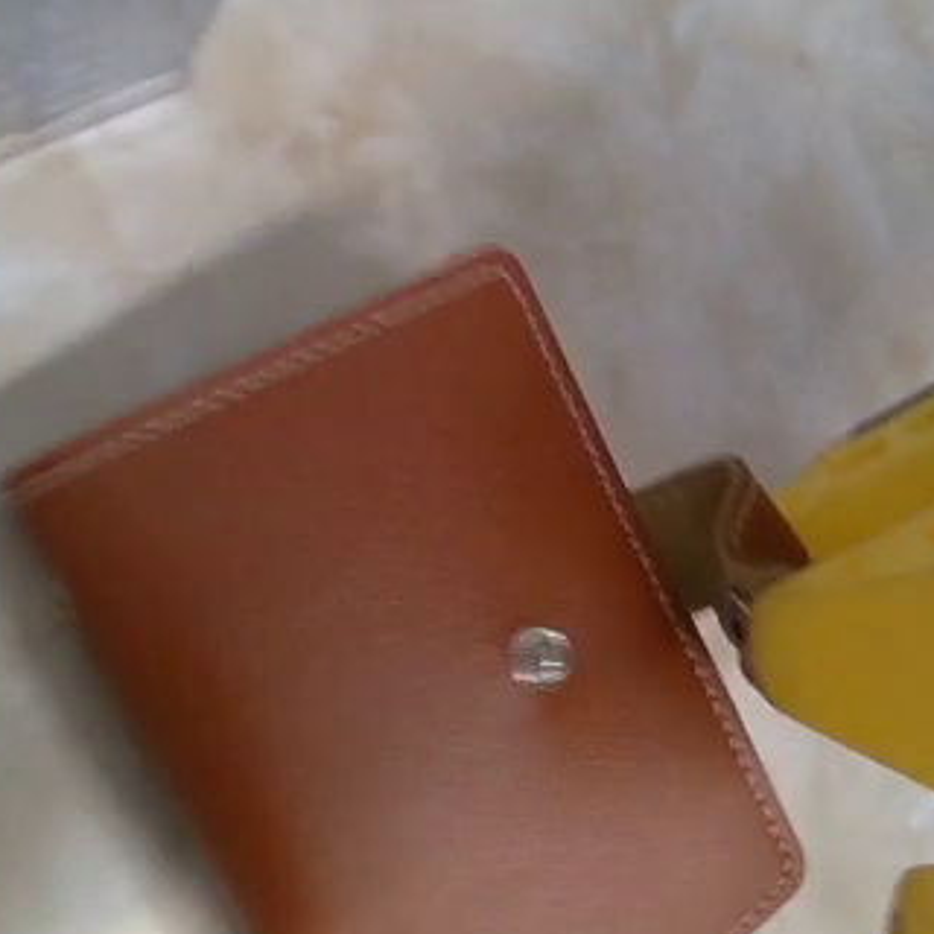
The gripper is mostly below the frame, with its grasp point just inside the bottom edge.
Project the fingertip-to-wallet at x=377, y=596 vector onto the approach axis: how long is it? Say it as you would aloud. Answer: six centimetres
